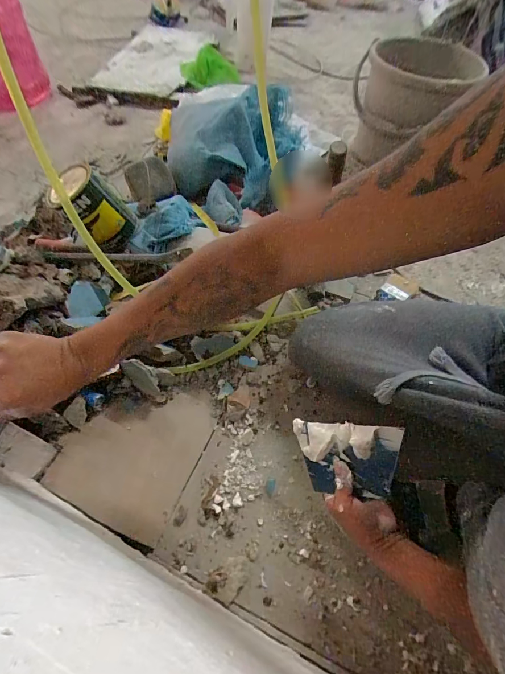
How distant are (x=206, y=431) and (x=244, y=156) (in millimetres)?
610

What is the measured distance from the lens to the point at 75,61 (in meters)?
1.171

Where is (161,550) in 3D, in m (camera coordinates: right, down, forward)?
(-0.126, 0.295, 0.459)

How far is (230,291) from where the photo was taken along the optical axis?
34.5 centimetres

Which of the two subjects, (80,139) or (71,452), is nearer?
(71,452)

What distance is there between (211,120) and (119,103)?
0.493m

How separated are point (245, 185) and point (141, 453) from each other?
23.81 inches

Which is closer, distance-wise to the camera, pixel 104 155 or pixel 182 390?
pixel 182 390

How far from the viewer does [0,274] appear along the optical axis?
563 millimetres

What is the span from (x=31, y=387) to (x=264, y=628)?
0.403 m

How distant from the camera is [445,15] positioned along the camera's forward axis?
1.036m

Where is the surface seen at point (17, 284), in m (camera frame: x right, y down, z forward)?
(-0.392, -0.088, 0.554)

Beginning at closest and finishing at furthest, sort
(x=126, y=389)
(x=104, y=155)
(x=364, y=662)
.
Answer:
1. (x=364, y=662)
2. (x=126, y=389)
3. (x=104, y=155)

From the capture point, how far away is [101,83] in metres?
1.058

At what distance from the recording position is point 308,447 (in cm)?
46.7

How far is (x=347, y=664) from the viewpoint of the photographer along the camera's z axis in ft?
1.332

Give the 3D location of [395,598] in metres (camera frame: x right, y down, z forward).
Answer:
(0.190, 0.347, 0.443)

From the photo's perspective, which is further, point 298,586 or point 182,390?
point 182,390

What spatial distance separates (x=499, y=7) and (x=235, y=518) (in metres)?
1.534

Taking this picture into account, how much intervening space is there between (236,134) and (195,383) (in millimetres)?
578

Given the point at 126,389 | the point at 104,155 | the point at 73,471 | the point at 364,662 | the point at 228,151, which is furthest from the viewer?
the point at 104,155

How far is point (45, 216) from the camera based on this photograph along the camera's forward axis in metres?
0.708

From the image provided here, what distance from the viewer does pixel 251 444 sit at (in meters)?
0.541
